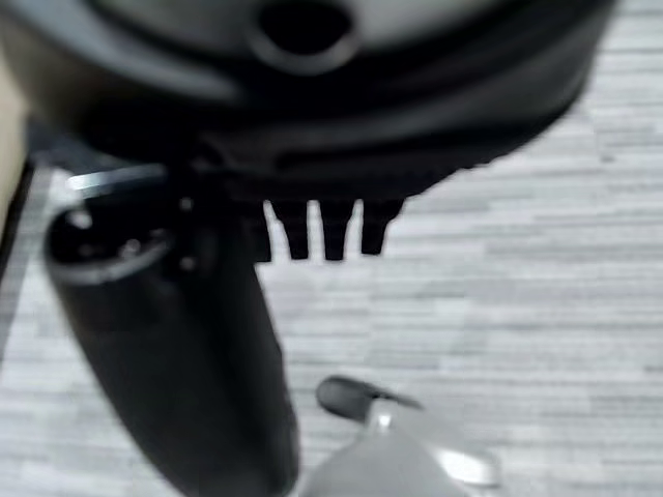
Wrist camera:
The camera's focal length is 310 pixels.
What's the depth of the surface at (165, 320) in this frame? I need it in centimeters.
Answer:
5.8 cm.
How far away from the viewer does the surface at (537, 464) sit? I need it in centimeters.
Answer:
53.0 cm.
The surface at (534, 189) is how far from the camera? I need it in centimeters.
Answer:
64.9 cm.
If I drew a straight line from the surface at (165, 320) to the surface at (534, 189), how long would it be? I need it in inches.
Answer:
29.9 in.
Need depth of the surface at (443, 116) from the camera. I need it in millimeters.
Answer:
52 mm.
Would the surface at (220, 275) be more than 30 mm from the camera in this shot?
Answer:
Yes.
